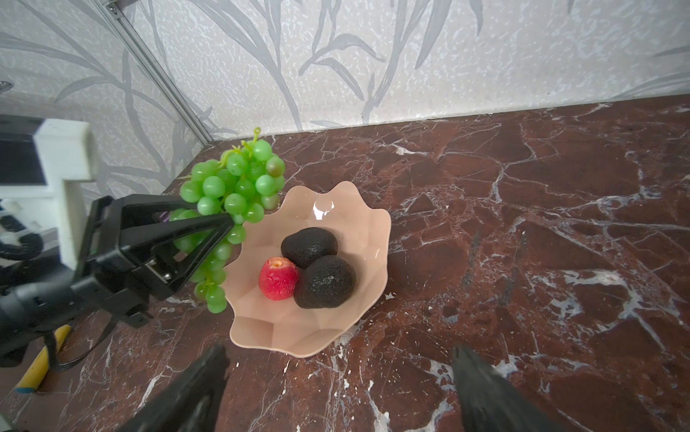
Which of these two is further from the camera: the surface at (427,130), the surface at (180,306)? The surface at (427,130)
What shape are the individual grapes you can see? Round to oval
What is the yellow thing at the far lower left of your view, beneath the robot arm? A yellow cylindrical object
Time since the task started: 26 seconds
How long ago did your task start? My task started 26 seconds ago.
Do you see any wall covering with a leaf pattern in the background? Yes, behind the table
